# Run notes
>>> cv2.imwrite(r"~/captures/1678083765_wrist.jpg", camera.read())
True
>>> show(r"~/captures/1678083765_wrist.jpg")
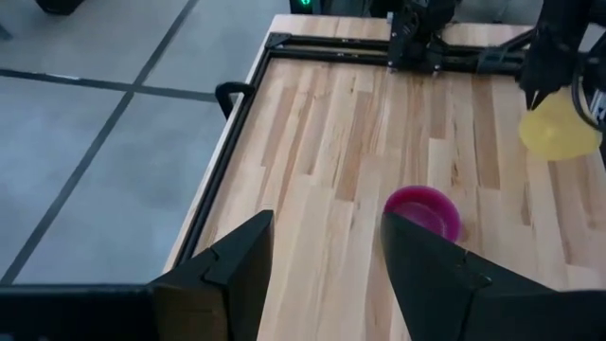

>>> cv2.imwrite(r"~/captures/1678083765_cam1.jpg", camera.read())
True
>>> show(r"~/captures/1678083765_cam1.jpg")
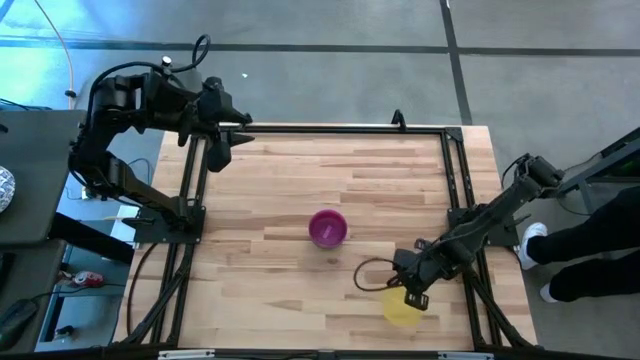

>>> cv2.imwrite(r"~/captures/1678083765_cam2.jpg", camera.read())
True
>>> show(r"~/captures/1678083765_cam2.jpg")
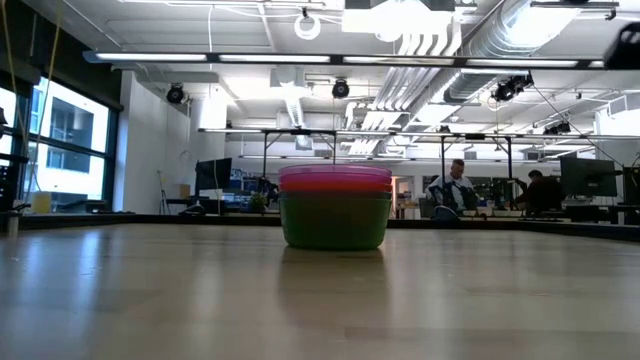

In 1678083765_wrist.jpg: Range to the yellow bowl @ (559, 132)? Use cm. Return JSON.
{"estimate_cm": 53.4}
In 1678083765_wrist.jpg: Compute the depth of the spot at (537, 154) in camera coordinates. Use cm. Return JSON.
{"estimate_cm": 61.4}
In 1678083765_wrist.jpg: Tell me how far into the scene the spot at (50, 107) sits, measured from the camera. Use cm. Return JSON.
{"estimate_cm": 217.9}
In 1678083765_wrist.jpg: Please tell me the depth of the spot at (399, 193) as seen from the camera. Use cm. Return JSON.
{"estimate_cm": 54.6}
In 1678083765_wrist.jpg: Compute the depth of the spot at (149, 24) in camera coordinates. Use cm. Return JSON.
{"estimate_cm": 262.1}
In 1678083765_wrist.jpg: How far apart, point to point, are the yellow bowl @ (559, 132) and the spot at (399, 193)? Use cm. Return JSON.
{"estimate_cm": 30.1}
